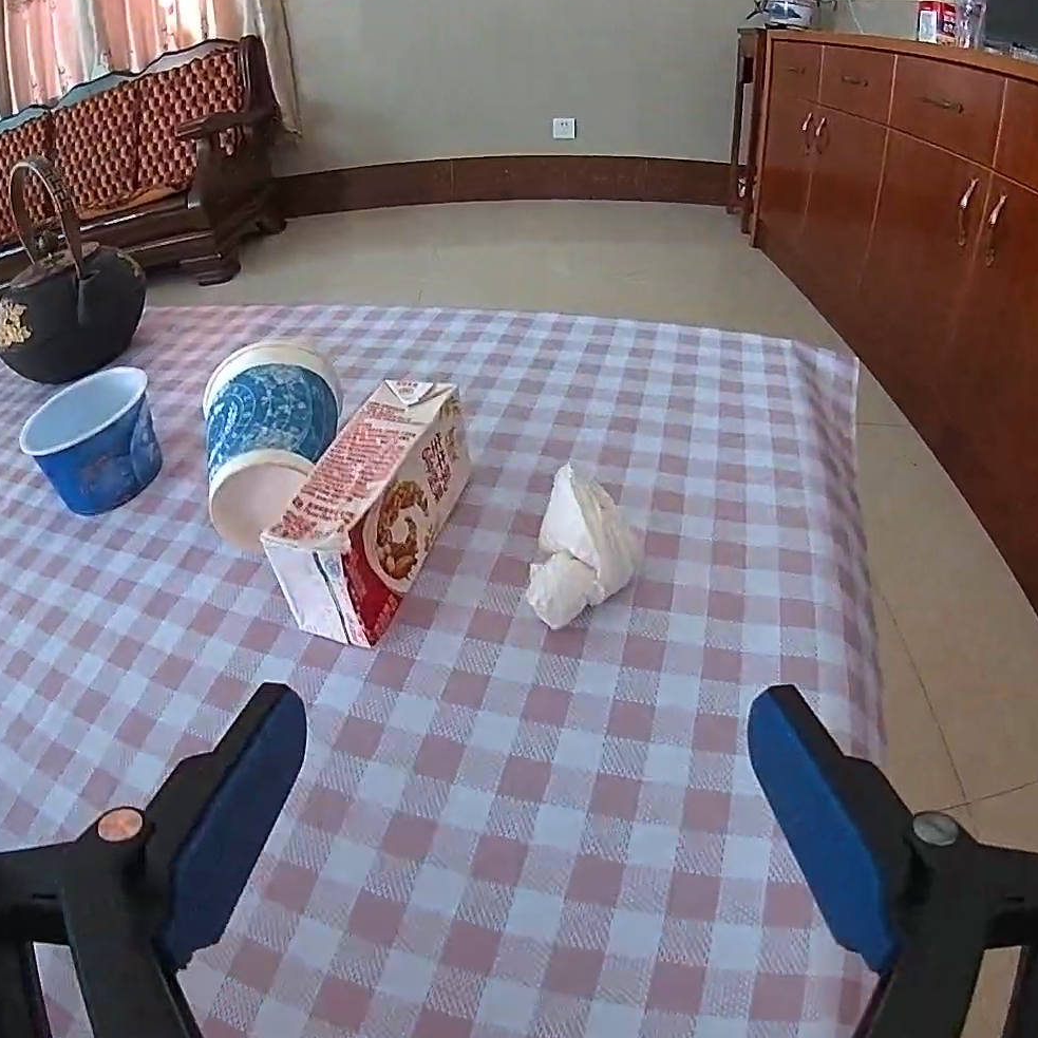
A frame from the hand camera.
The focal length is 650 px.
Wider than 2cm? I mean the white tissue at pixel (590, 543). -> yes
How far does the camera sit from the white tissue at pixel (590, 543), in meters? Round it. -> 0.23m
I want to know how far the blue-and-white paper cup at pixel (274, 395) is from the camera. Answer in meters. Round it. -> 0.27m
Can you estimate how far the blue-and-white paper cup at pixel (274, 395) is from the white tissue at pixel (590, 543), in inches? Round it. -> 6in
